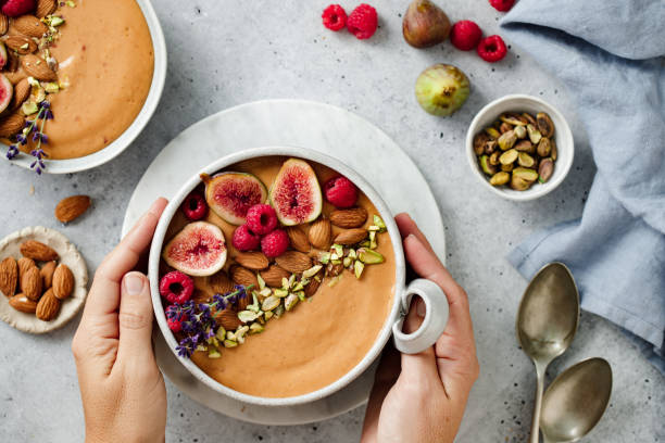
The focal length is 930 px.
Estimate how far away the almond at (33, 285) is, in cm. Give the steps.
Edge pixels: (34, 266), (34, 301)
True size: about 2.5 cm
Size in pixels = 301 - 266 = 35 px
Depth = focal length * true size / size in pixels = 930 * 2.5 / 35 = 66.4 cm
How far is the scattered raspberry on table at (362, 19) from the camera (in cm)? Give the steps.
Edge pixels: (362, 3), (362, 39)
True size: about 2.6 cm
Size in pixels = 39 - 3 = 36 px
Depth = focal length * true size / size in pixels = 930 * 2.6 / 36 = 67.2 cm
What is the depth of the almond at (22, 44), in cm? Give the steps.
Edge pixels: (4, 43), (37, 44)
True size: about 2.3 cm
Size in pixels = sqrt((37 - 4)^2 + (44 - 43)^2) = 33 px
Depth = focal length * true size / size in pixels = 930 * 2.3 / 33 = 64.8 cm
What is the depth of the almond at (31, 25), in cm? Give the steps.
Edge pixels: (11, 19), (47, 30)
True size: about 2.6 cm
Size in pixels = sqrt((47 - 11)^2 + (30 - 19)^2) = 38 px
Depth = focal length * true size / size in pixels = 930 * 2.6 / 38 = 63.6 cm
